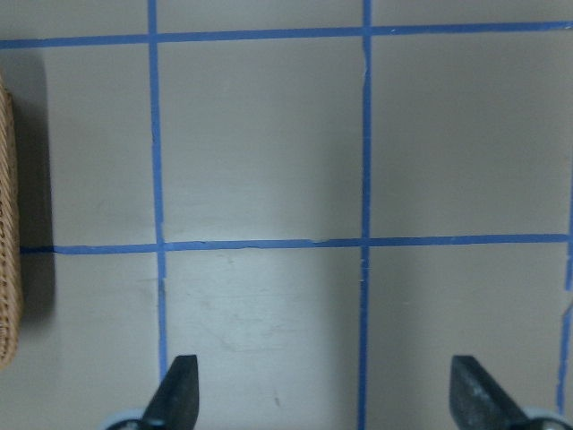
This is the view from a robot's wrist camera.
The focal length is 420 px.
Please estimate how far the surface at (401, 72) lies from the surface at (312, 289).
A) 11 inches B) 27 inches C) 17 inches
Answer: A) 11 inches
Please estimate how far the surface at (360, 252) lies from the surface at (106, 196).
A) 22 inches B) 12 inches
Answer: B) 12 inches
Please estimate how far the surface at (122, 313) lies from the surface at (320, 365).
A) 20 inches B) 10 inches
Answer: B) 10 inches
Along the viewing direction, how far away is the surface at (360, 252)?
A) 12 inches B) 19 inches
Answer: B) 19 inches
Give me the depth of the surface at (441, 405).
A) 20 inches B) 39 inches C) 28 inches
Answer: A) 20 inches
